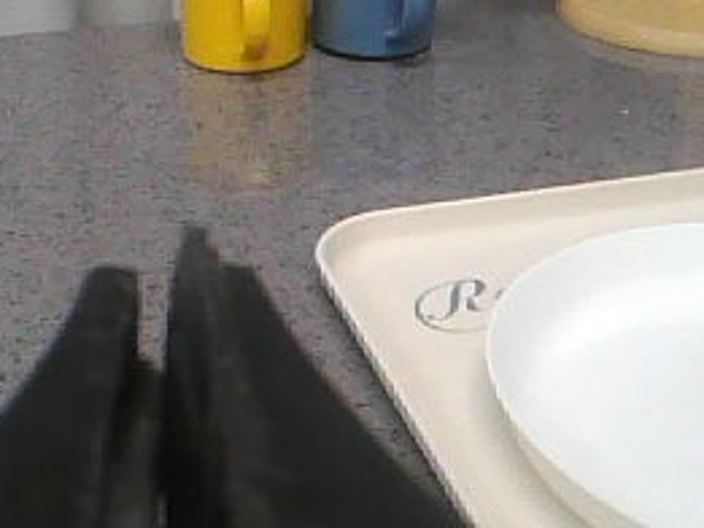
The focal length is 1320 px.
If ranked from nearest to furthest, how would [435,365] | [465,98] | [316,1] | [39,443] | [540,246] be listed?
[39,443] → [435,365] → [540,246] → [465,98] → [316,1]

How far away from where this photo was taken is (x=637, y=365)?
0.446 m

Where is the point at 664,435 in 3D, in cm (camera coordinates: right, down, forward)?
(8.9, 4.8, 41.3)

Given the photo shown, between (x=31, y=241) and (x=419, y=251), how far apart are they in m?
0.152

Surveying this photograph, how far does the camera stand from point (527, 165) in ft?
1.939

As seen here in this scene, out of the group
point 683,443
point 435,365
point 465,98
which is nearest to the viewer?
point 683,443

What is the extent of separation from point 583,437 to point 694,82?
321 millimetres

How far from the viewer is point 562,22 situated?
762mm

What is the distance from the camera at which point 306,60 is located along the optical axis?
707mm

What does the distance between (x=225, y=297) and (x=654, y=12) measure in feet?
2.191

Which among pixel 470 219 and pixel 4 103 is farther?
pixel 4 103

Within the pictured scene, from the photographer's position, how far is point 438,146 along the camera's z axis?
1.993 ft

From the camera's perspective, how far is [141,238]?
52.4cm

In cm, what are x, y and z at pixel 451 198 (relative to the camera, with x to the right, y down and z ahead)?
(4.1, -2.8, 56.0)

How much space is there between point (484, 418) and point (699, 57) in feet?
1.167

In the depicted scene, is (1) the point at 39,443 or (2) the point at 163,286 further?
(2) the point at 163,286

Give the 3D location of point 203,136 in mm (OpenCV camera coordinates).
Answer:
(-68, -59, 614)

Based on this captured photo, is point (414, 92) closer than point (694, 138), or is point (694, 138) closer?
point (694, 138)

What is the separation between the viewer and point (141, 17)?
0.768 m

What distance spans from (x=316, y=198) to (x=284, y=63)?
155 mm

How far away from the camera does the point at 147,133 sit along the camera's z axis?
0.616 m

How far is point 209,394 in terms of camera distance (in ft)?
0.321

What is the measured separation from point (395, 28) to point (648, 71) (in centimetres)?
12.8
